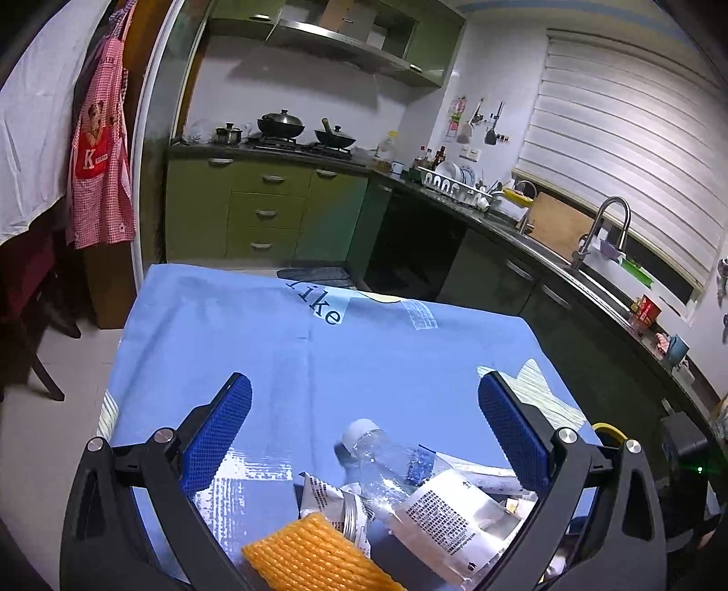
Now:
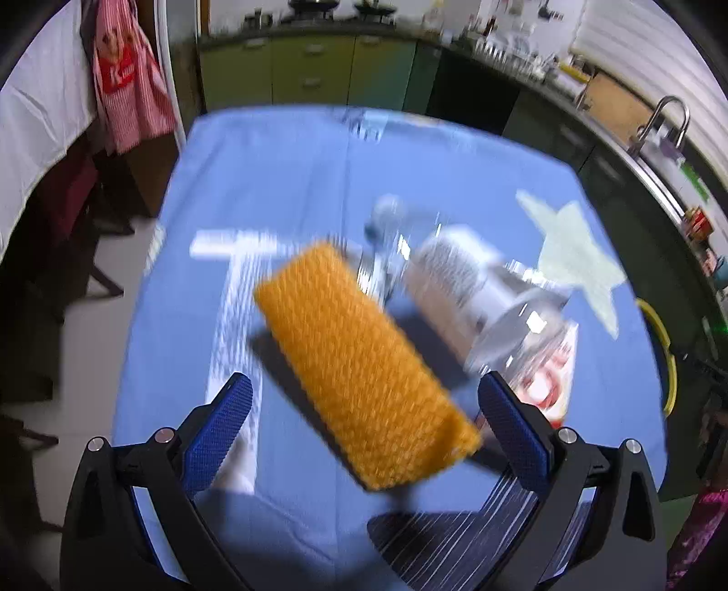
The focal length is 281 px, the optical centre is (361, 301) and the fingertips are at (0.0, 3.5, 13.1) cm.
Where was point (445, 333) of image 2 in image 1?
[435, 569]
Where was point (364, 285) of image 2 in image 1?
[350, 530]
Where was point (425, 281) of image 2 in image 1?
[414, 531]
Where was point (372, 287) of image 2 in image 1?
[359, 531]
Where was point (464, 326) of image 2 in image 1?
[456, 566]
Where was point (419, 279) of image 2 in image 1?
[406, 528]
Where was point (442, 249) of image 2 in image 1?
[429, 503]
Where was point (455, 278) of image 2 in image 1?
[446, 529]
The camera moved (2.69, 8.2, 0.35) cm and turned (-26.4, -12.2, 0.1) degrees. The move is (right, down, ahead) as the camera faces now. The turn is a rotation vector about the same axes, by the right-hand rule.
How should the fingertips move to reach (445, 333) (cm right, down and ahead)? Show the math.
Same point in image 1: (435, 569)
Lens distortion: too large to triangulate
Depth ≈ 14.9 cm
Right of the camera ≈ 4.6 cm
Down from the camera ≈ 1.8 cm
Offset = (right, down, depth) − fingertips = (4.6, 1.8, 14.9) − (0.0, 3.5, 13.1) = (4.6, -1.7, 1.8) cm
Between the fingers? no
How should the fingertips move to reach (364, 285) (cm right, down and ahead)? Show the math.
Same point in image 1: (350, 530)
Lens distortion: too large to triangulate
Depth ≈ 18.6 cm
Right of the camera = (x − centre x) × depth / focal length = (364 − 361) × 18.6 / 281 = 0.2 cm
Down from the camera = (y − centre y) × depth / focal length = (285 − 301) × 18.6 / 281 = -1.1 cm
Offset = (right, down, depth) − fingertips = (0.2, -1.1, 18.6) − (0.0, 3.5, 13.1) = (0.2, -4.6, 5.5) cm
Between the fingers? no
